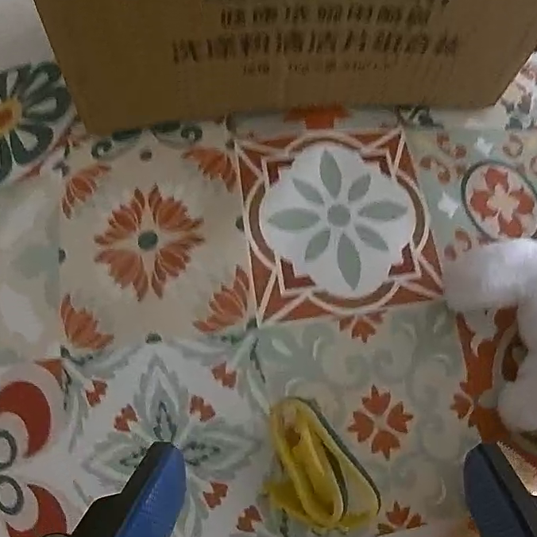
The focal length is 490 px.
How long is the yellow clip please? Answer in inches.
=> 2 inches
